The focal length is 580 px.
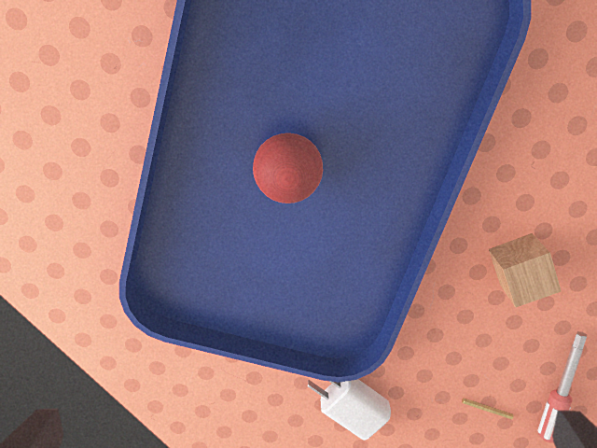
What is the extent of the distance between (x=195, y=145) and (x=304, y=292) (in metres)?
0.120

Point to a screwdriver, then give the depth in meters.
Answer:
(562, 394), 0.410 meters

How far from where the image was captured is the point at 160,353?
407 mm

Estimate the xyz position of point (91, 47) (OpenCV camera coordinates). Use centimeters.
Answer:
(-11.6, -9.9, 32.7)

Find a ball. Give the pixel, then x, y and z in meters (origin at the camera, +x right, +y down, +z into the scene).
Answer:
[287,168], at (-0.006, -0.030, 0.312)

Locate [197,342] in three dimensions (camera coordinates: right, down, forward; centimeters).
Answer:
(-6.6, 7.7, 37.8)

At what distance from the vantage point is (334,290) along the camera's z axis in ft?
1.264

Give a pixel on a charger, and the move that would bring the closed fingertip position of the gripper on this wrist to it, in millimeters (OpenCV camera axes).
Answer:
(354, 406), offset (36, 83, 275)

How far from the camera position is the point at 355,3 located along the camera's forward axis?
31.7cm

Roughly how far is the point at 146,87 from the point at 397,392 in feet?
0.886

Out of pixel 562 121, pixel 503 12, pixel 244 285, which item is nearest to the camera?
pixel 503 12

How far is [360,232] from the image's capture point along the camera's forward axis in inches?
14.54

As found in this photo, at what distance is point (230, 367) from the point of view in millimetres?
412

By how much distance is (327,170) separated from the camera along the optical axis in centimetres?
35.3

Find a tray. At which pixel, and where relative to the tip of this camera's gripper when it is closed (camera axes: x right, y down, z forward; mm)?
(372, 202), offset (44, -55, 239)

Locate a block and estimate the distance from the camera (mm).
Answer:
[525, 270], 352 mm

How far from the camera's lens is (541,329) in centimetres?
40.2

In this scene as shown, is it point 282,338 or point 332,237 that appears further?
point 282,338

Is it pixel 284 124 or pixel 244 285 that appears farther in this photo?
pixel 244 285

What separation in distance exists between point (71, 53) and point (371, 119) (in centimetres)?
17.5

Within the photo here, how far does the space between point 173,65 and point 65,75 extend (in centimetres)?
6.8

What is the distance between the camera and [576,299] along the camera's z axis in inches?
15.47
